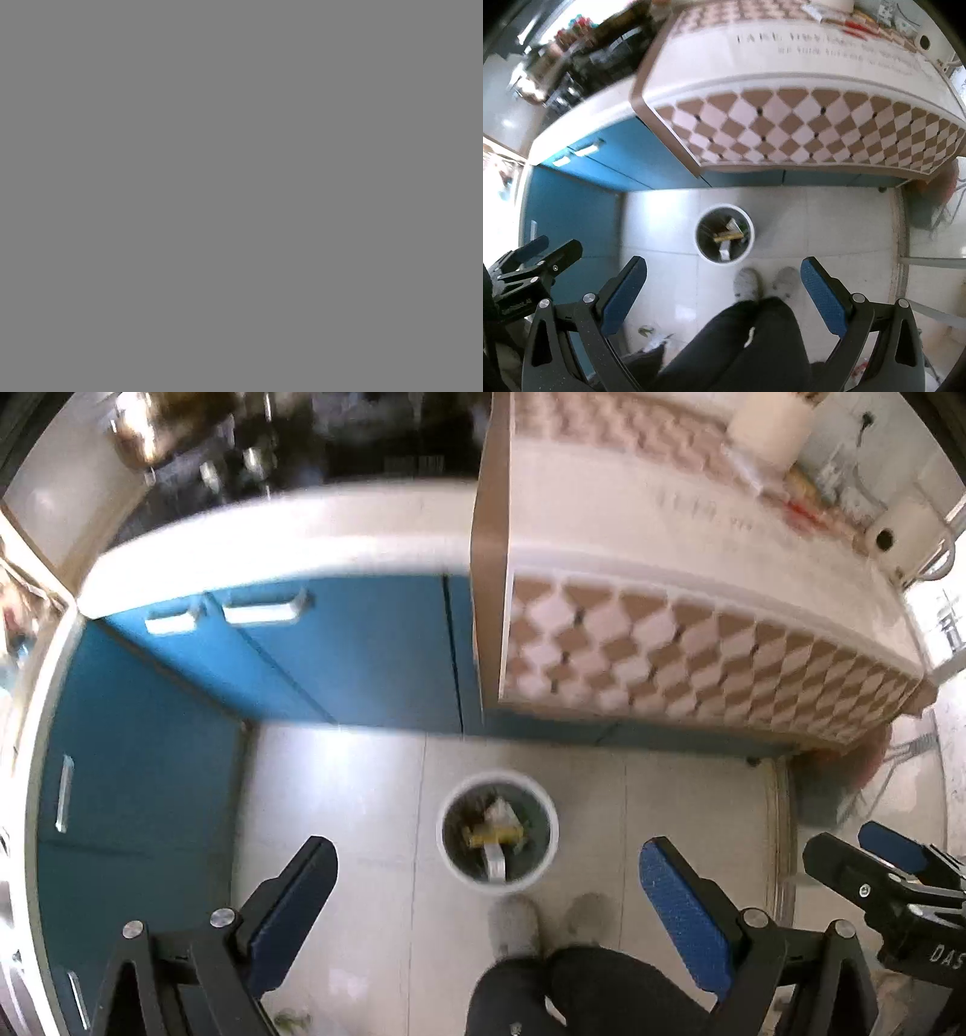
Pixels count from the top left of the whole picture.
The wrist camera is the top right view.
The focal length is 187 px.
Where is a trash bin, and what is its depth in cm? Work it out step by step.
Pixel: (749, 225)
Edges: (720, 205), (728, 264)
Size in pixels = √((728 − 720)² + (264 − 205)²) = 60 px
Real size ≈ 24.6 cm
Distance from the camera = focal length × real size ÷ size in pixels = 187 × 24.6 ÷ 60 = 76.7 cm
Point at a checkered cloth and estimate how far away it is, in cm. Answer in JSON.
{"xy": [799, 129], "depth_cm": 34.3}
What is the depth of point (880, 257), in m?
0.757
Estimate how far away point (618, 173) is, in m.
0.740
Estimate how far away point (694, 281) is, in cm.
98.4
